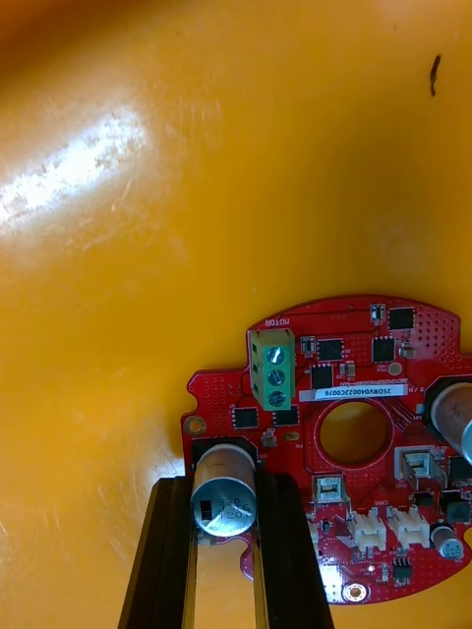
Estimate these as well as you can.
Hey, how wide's the green terminal block? Use a full sentence. -> Width-wise, the green terminal block comes in at 12 millimetres.
How far does the camera sit from the red circuit board? Use a full sentence. -> The distance between the lens and the red circuit board is 100 millimetres.
I'd like the real length of the green terminal block, please. Use a full sentence. -> Based on the photo, the length of the green terminal block is estimated at 21 millimetres.
Give me the depth of the green terminal block. Use a full sentence. -> From the lens, the green terminal block is about 97 millimetres away.
What distance separates the red circuit board near x=433, y=341 from the green terminal block near x=272, y=359? Use a full sentence. -> The distance separating the red circuit board near x=433, y=341 and the green terminal block near x=272, y=359 is roughly 43 millimetres.
